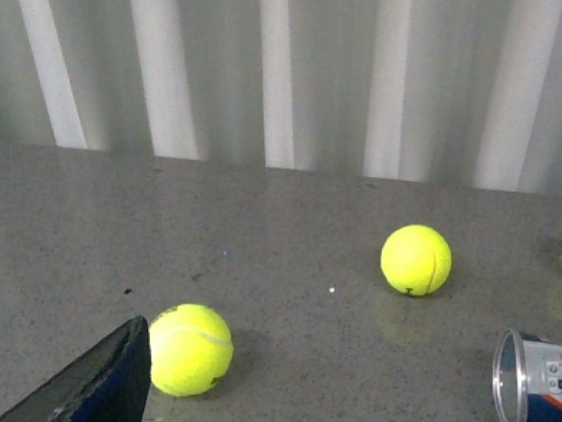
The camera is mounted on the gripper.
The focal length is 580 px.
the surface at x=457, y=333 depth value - 49.8 centimeters
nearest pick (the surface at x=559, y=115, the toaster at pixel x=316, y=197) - Not in this picture
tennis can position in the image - x=559, y=386
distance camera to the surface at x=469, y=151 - 71.8 centimeters
